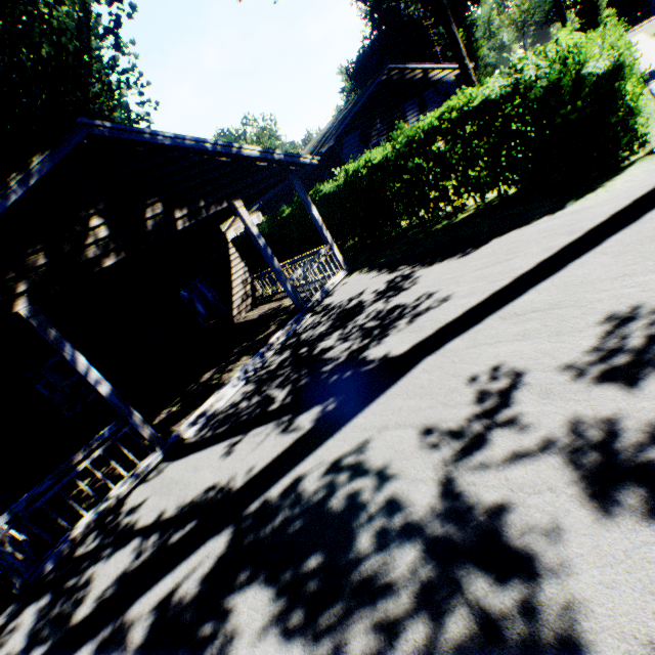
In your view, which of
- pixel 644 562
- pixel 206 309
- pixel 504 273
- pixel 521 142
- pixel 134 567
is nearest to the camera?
pixel 644 562

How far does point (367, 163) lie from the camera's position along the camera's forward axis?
1094 centimetres

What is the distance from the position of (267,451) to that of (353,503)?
1947 mm

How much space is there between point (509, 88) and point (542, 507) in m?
8.51

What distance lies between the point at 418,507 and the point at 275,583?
1.55 metres

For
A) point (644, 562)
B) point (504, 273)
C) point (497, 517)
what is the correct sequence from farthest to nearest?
1. point (504, 273)
2. point (497, 517)
3. point (644, 562)

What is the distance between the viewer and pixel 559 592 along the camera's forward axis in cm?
209

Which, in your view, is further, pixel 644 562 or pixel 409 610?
pixel 409 610

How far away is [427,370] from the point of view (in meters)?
4.65

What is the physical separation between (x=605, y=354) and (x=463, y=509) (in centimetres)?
221

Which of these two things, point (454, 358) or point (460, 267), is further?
point (460, 267)

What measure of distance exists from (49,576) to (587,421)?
25.3 ft

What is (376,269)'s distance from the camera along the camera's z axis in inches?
396

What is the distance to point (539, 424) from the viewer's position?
122 inches

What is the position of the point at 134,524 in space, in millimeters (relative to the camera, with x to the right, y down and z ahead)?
(-3047, 3111, 5172)

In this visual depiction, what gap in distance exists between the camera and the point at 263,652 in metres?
2.68

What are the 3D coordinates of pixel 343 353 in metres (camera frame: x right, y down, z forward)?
(0.31, 0.51, 6.44)

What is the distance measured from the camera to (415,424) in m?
3.92

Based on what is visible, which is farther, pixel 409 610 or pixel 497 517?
pixel 497 517

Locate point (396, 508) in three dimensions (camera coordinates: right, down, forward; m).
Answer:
(0.66, 1.73, 3.14)

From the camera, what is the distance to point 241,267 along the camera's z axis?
46.2ft

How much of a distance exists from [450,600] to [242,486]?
308cm

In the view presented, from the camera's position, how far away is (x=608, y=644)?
182cm
